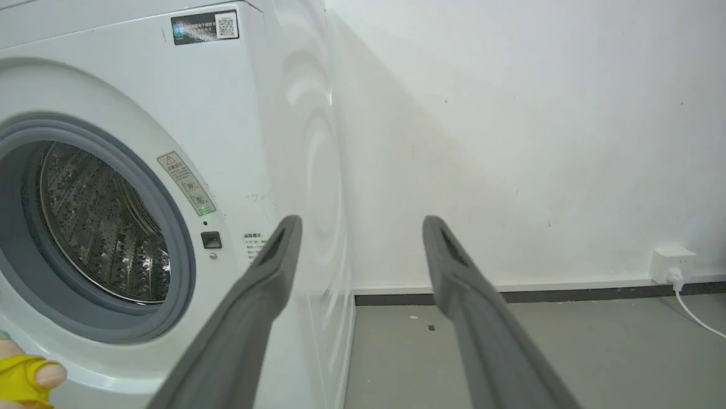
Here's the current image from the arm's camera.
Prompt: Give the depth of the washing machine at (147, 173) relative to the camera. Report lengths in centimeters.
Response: 35.3 cm from the camera.

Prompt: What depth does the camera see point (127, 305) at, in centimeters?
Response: Maybe 51.6 cm.

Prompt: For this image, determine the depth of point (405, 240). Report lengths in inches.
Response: Point (405, 240) sits about 35.4 in away.

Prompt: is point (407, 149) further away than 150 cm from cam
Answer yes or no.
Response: No

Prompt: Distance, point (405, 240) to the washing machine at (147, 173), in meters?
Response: It comes to 0.680 m.

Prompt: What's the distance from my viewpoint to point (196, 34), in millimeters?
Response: Close to 282 mm.

